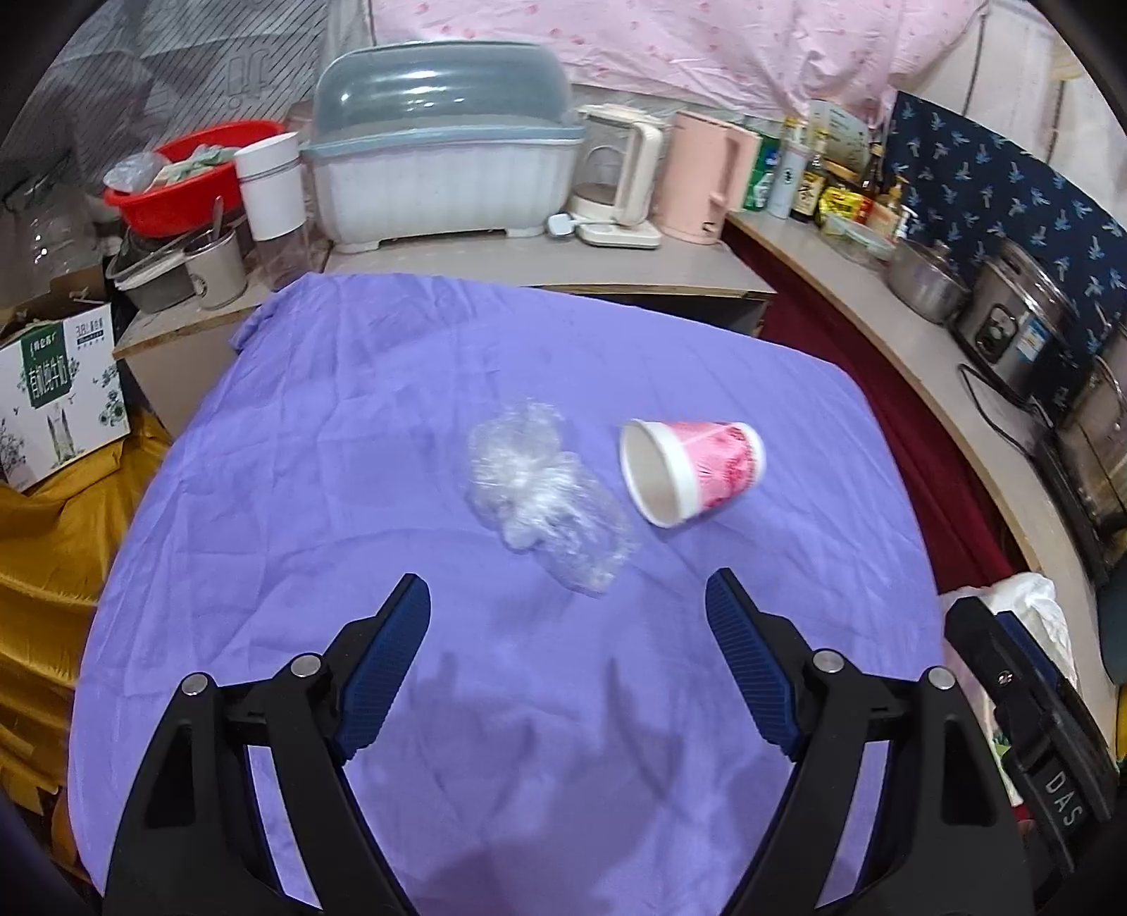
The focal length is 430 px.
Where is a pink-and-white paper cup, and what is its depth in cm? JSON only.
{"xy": [694, 471], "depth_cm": 25.5}
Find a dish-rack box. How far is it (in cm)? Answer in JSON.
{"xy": [441, 145], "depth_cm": 42.6}
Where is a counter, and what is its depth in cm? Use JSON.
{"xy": [536, 261], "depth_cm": 55.6}
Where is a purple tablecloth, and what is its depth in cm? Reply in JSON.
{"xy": [353, 395], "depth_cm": 31.0}
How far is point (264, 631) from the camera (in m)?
0.192
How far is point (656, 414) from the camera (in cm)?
34.7
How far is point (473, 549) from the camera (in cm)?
25.2
